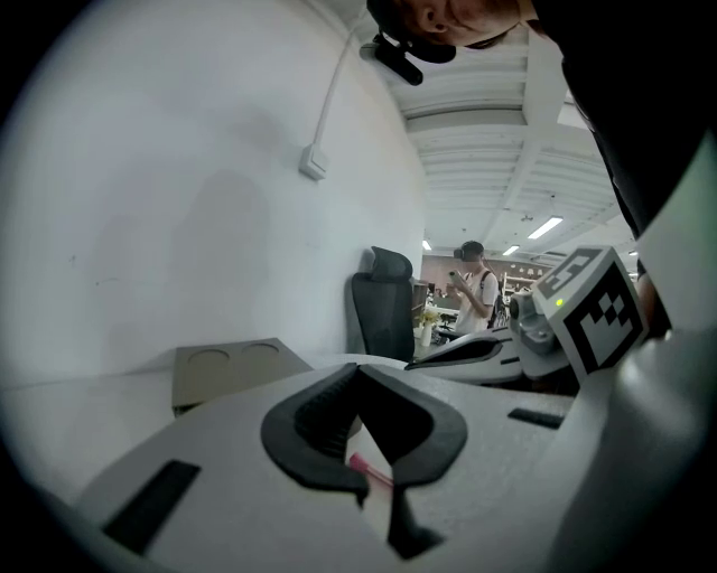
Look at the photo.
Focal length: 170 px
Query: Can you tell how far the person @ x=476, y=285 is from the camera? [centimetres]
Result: Maybe 130.0 centimetres.
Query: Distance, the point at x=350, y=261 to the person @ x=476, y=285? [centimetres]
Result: Close to 121.1 centimetres.
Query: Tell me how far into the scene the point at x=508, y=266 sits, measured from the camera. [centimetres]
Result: Roughly 521.5 centimetres from the viewpoint.
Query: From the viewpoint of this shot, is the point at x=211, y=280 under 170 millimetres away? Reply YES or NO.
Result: NO
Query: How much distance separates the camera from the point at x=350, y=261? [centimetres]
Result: Roughly 75.1 centimetres from the viewpoint.
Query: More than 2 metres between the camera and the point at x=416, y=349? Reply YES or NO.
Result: NO
